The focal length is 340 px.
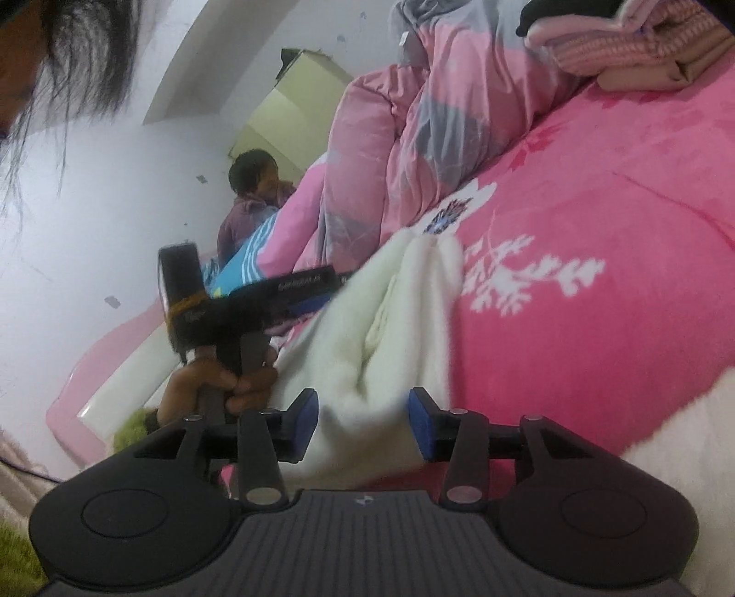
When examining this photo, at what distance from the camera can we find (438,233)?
1.589ft

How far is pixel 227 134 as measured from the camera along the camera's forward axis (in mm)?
2590

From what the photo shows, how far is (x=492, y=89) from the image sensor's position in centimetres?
44.8

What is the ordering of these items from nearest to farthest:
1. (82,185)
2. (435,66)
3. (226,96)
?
1. (435,66)
2. (82,185)
3. (226,96)

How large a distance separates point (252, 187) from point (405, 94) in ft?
2.900

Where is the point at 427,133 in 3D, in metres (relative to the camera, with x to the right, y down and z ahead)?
(0.112, -0.320, 0.541)

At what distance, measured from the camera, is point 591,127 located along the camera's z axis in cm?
28.4

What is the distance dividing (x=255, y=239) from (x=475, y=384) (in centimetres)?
97.0

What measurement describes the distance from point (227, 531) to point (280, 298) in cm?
21.8

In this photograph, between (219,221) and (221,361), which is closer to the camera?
(221,361)

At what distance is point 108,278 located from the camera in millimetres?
1347

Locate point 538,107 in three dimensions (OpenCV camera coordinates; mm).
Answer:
(291, -347, 444)

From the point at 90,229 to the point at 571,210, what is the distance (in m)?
2.030

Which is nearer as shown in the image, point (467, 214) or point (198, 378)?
point (198, 378)

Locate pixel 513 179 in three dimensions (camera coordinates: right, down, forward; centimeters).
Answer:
(18.6, -16.8, 37.6)

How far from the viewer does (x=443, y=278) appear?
261 mm

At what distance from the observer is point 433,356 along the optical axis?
188mm

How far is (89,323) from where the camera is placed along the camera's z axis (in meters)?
1.184

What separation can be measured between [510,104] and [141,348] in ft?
5.048

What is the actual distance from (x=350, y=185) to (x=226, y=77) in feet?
9.370

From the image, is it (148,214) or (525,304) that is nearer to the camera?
(525,304)

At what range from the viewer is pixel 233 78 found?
7.928 ft

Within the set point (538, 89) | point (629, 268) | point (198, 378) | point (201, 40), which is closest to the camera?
point (629, 268)
